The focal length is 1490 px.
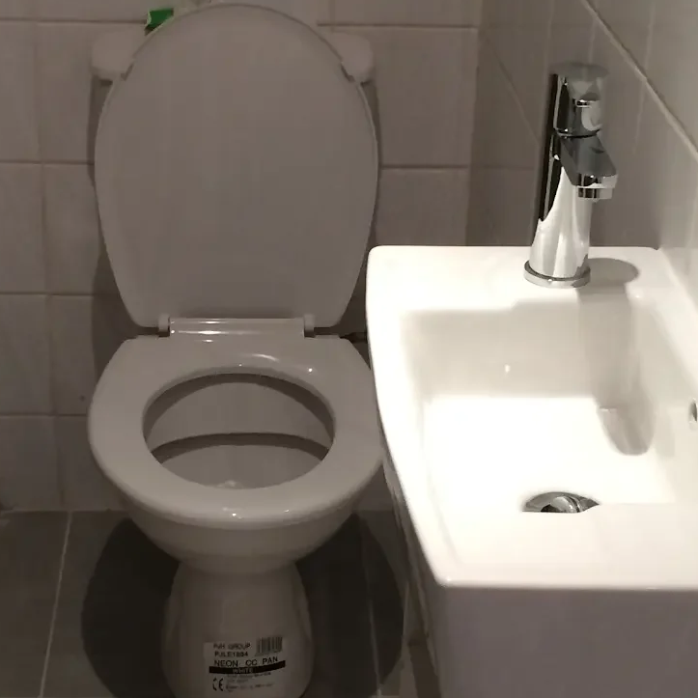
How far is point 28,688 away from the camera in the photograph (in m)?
2.05

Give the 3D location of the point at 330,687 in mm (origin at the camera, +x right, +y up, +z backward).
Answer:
(-26, -477, -2075)

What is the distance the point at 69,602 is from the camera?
2224 millimetres

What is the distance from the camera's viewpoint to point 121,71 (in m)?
2.01

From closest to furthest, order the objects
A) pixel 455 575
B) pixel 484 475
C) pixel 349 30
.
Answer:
pixel 455 575 → pixel 484 475 → pixel 349 30

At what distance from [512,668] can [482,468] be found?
0.29 meters

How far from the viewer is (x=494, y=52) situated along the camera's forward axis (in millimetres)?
2070

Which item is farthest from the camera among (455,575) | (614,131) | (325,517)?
(325,517)

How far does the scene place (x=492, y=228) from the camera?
2.06m

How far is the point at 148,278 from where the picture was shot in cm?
208

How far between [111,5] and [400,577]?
0.95m

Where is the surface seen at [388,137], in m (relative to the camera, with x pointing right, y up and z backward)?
(0.06, 0.31, -2.24)

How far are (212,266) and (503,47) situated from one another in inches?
19.4

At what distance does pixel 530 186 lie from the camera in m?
1.81

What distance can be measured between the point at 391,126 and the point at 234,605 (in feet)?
2.49

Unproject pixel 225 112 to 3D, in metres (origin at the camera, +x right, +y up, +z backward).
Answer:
(-0.17, 0.32, -2.01)

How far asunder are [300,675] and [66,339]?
0.66 m

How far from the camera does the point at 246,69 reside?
199cm

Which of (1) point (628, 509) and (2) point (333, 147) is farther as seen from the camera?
(2) point (333, 147)

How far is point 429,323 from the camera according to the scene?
121cm

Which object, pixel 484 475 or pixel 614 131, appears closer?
pixel 484 475

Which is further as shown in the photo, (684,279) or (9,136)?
(9,136)

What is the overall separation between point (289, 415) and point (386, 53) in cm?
55
